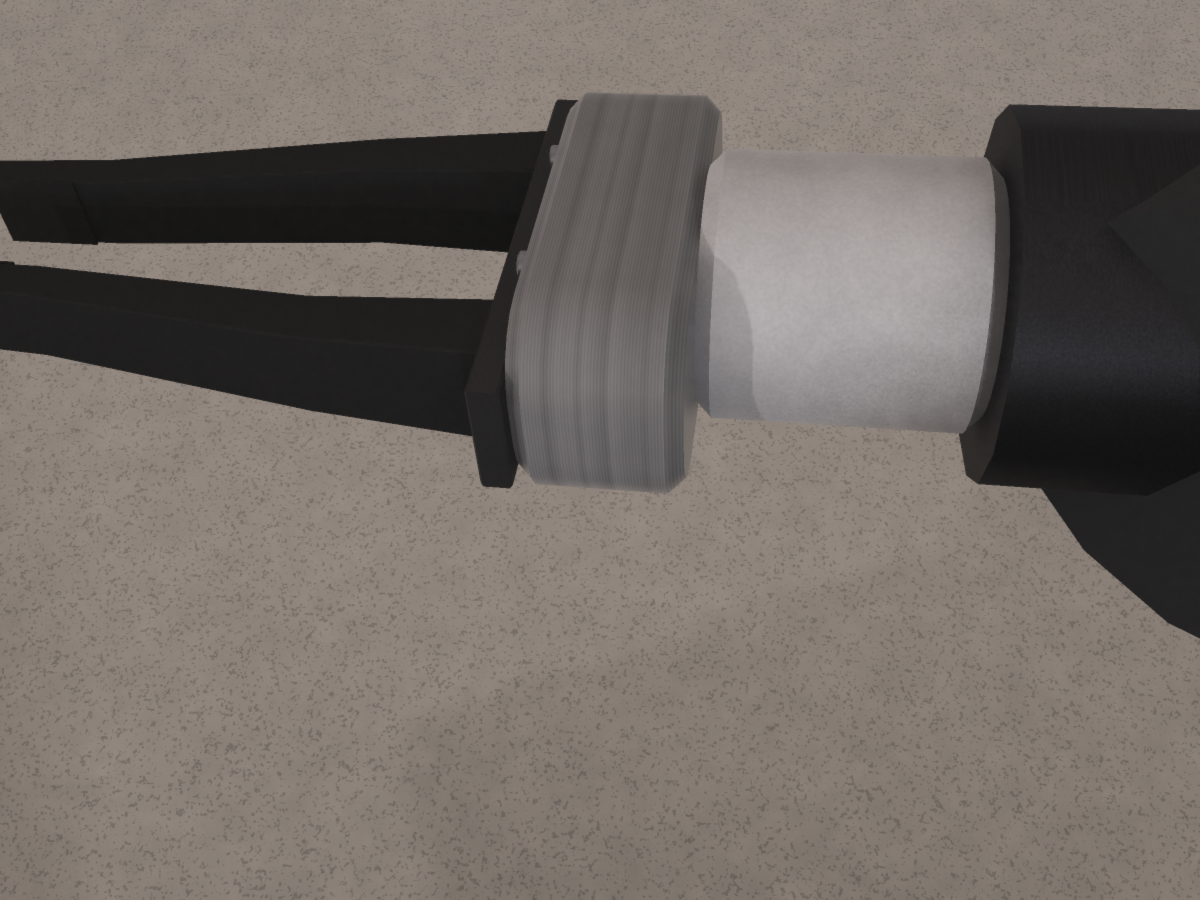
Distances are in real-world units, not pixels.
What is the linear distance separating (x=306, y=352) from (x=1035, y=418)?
128 millimetres

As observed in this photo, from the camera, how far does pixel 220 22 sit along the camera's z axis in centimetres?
219.3

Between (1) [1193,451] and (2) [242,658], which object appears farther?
(2) [242,658]

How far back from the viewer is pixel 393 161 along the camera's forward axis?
265 mm

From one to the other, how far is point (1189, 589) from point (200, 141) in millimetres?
2006

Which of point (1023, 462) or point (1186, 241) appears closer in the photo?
point (1186, 241)

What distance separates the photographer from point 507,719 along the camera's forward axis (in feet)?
4.825

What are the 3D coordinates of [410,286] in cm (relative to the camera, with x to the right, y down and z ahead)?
(-27.6, -23.8, 184.9)

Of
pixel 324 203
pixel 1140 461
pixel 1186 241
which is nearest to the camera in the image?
pixel 1186 241

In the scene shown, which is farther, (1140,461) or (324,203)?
(324,203)

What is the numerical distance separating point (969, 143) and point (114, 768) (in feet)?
5.032

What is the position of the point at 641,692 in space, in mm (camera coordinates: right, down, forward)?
(49, 285, 1489)

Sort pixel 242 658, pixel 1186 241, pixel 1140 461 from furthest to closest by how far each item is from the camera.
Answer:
1. pixel 242 658
2. pixel 1140 461
3. pixel 1186 241

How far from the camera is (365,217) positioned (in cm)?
27.3

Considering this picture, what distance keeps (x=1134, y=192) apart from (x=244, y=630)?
4.761 ft

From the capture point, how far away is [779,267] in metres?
0.219

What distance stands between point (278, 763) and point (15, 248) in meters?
0.945

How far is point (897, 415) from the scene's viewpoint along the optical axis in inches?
9.10

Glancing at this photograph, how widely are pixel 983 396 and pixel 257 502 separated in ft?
4.940

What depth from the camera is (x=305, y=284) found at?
6.074ft

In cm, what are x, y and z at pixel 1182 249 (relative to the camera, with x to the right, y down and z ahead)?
(9.0, -3.1, 19.5)

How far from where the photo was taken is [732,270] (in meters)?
0.220

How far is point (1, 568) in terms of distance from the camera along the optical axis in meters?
1.585
